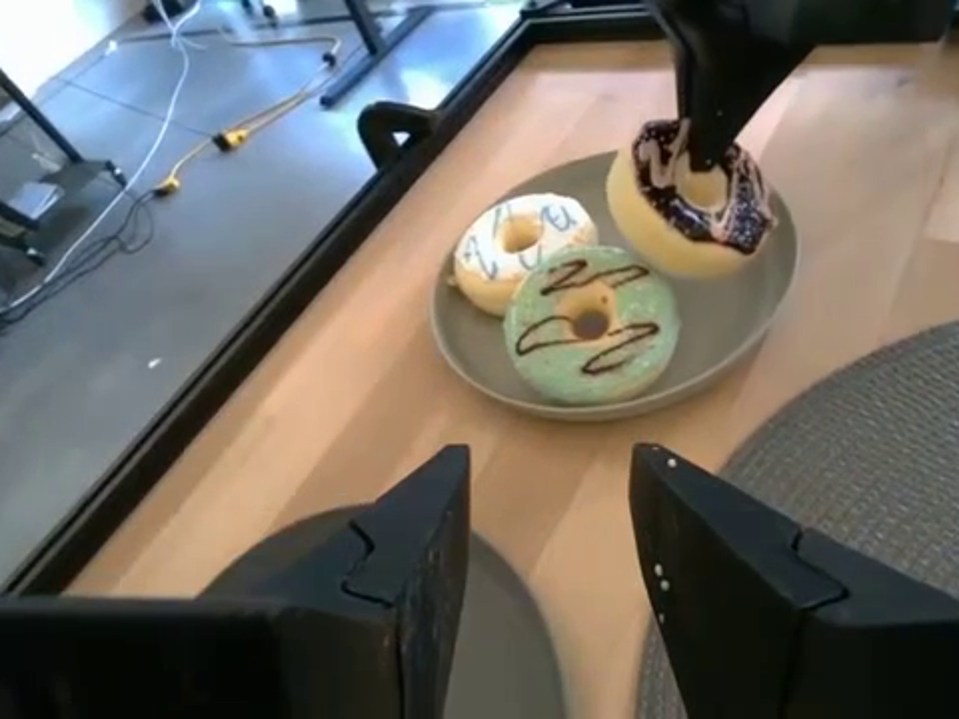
Please estimate how far the grey plate at (732, 302) lies ahead of the gripper tips along its pointing axis. [mm] 216
hey which is nearer the gripper tips, the white donut at (532, 226) or the green donut at (594, 320)? green donut
how far to strafe and how far to raise or lower to aim at the chocolate-iced donut at (692, 216)
[mm] right 86, up 20
Horizontally speaking, is the grey plate at (732, 302) right of the tool tip? Reply YES or NO. YES
